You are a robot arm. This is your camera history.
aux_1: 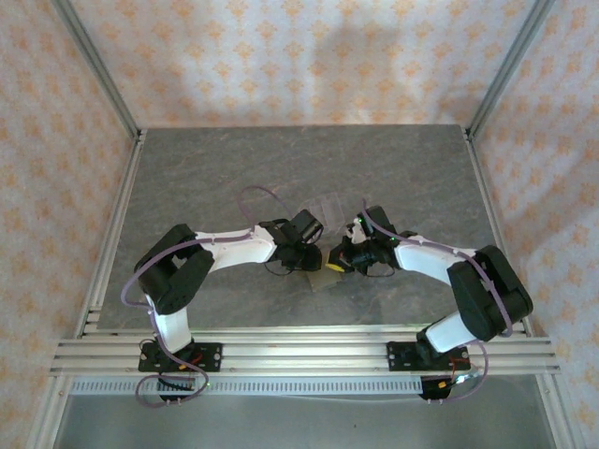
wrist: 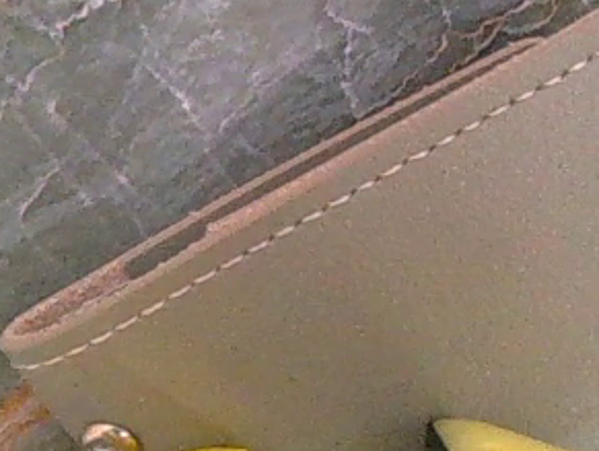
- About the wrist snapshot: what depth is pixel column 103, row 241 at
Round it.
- 9 cm.
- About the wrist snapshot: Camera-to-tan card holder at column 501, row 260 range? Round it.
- 9 cm.
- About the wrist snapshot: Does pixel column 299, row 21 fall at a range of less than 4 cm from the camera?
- No.
